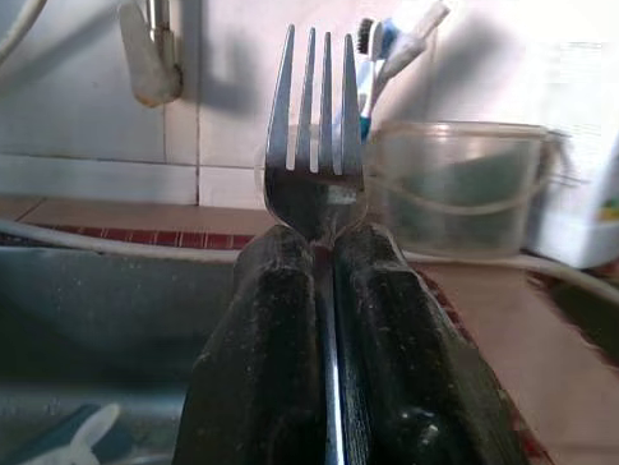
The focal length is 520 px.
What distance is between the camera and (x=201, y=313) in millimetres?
385

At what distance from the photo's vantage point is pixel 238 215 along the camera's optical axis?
435 mm

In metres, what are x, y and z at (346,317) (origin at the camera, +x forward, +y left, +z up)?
(0.075, -0.005, -0.012)

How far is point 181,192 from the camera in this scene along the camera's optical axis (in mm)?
444

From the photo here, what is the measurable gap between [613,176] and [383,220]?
6.18 inches

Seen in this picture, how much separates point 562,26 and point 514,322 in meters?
0.224

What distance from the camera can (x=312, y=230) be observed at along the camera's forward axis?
0.109m

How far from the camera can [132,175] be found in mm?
434

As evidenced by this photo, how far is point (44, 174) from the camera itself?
1.402 feet

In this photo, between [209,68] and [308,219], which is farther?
[209,68]

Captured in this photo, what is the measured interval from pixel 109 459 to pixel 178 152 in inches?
9.56

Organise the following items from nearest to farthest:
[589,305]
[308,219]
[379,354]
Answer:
[379,354] → [308,219] → [589,305]

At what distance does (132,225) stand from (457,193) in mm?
243

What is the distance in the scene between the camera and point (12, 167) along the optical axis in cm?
42.3

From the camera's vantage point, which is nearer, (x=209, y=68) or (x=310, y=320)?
(x=310, y=320)

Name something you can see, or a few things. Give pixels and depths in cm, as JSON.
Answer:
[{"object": "fork", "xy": [313, 194], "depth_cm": 11.4}]

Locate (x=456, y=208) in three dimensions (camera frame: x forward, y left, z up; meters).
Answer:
(0.349, -0.097, 0.016)

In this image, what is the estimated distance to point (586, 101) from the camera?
1.177ft
